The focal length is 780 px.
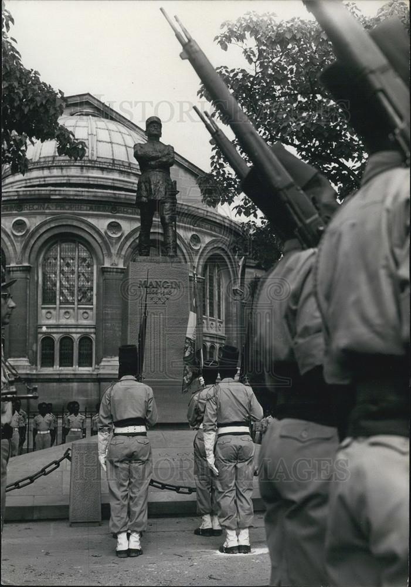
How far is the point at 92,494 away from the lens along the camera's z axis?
9.73m

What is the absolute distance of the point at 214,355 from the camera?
4062 centimetres

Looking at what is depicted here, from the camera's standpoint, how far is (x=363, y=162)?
14.2 metres

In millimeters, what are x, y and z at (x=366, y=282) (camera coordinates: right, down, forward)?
(512, -36, 2467)

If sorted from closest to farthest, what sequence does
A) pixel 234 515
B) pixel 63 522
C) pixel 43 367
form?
pixel 234 515 < pixel 63 522 < pixel 43 367

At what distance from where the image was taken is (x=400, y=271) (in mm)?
2355

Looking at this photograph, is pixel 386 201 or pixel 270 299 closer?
pixel 386 201

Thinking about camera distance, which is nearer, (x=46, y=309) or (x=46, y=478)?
(x=46, y=478)

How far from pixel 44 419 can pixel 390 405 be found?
18.4 m

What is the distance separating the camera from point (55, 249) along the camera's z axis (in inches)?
1448

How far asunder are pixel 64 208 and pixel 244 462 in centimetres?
2872

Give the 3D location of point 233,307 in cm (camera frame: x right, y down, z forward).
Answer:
(156, 79, 4294)

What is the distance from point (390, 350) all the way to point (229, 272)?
39.4m

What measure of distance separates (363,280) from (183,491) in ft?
26.7

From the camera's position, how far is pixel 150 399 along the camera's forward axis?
28.1 feet

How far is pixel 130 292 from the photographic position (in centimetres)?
1356

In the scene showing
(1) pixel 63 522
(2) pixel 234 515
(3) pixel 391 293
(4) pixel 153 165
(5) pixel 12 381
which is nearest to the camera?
(3) pixel 391 293

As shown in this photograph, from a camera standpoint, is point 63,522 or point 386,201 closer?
point 386,201

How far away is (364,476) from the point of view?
2477 mm

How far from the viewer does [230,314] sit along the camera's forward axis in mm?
43250

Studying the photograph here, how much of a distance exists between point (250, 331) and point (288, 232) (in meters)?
2.23

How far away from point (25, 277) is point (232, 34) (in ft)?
77.6

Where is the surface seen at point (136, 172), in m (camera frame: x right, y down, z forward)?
(-3.49, -6.13, 39.53)
